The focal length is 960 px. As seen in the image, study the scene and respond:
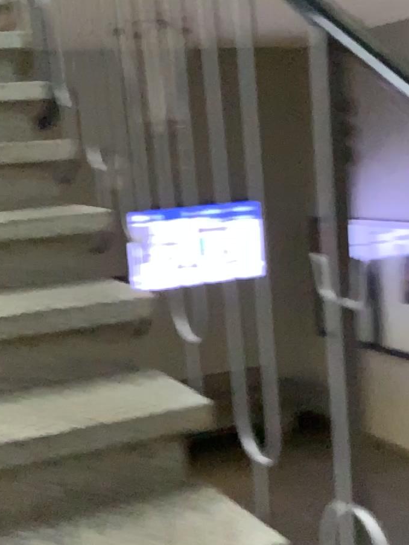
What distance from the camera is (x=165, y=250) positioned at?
180 cm

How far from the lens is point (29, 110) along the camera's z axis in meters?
2.70

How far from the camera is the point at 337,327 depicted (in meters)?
1.28

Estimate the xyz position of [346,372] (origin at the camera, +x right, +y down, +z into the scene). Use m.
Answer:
(0.19, 0.14, 1.30)

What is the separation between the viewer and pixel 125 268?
1.91 metres

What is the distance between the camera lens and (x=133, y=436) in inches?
66.6

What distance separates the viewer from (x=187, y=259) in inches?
69.0

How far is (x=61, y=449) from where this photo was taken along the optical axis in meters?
1.65

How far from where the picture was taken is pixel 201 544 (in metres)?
1.49

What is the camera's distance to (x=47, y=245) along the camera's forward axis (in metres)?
2.23
